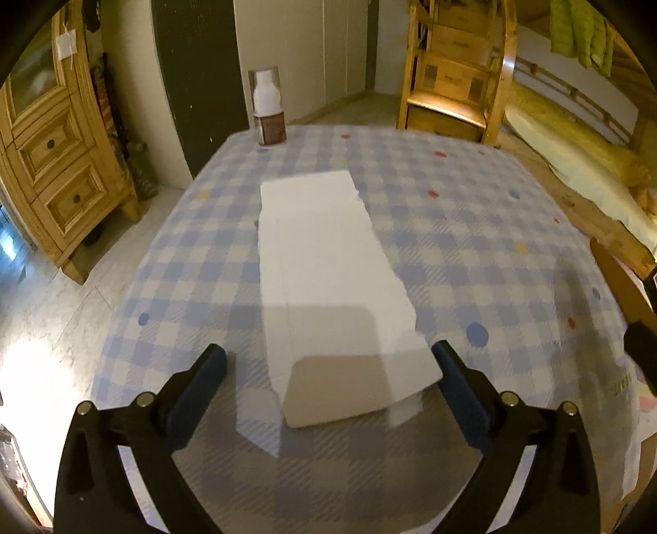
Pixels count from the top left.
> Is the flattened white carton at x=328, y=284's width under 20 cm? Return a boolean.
true
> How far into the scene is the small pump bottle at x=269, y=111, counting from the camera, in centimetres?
22.1
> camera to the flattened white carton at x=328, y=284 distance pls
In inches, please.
5.6
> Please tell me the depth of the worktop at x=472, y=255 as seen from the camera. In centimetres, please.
15.4
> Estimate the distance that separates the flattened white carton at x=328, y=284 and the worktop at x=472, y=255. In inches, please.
4.0
